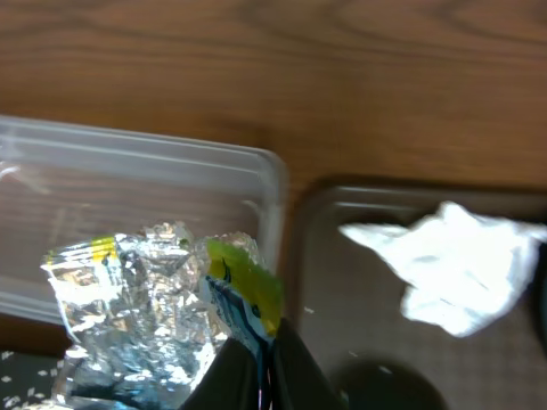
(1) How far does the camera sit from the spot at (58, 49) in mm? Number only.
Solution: 396
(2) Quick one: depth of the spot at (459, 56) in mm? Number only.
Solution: 357
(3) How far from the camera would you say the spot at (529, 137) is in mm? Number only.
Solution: 334
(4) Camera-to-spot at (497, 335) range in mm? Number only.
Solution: 298
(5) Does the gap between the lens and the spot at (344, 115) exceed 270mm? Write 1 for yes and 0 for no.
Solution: 1
